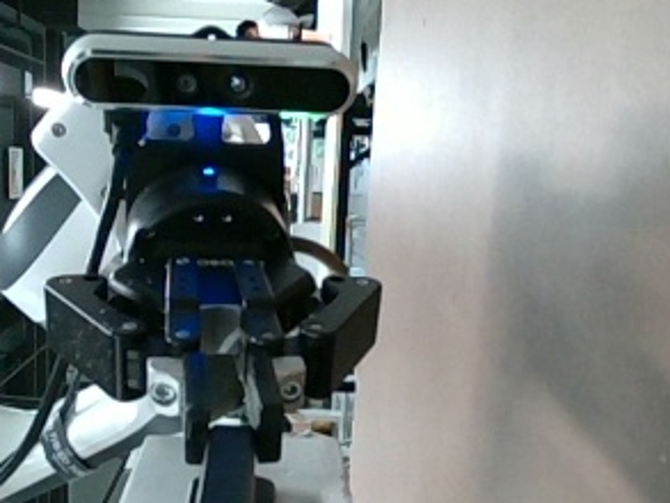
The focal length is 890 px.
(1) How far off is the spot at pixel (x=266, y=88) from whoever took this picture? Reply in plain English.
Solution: The spot at pixel (x=266, y=88) appears at a camera distance of 31.0 cm.
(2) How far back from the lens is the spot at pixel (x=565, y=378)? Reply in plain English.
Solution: The photo places the spot at pixel (x=565, y=378) at a depth of 45.3 cm.
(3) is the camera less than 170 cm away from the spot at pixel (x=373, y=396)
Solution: Yes.
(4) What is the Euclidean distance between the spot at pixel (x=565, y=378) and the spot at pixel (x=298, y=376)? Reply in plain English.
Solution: The estimated distance from the spot at pixel (x=298, y=376) to the spot at pixel (x=565, y=378) is 23.5 cm.
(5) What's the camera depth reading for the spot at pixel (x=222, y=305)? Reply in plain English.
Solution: Measured from the camera, the spot at pixel (x=222, y=305) is 26.9 cm away.
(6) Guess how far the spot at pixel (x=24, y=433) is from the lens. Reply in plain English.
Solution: The spot at pixel (x=24, y=433) appears at a camera distance of 54.8 cm.
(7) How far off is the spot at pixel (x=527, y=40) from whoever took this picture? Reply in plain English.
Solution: The spot at pixel (x=527, y=40) sits 56.8 cm from the camera.
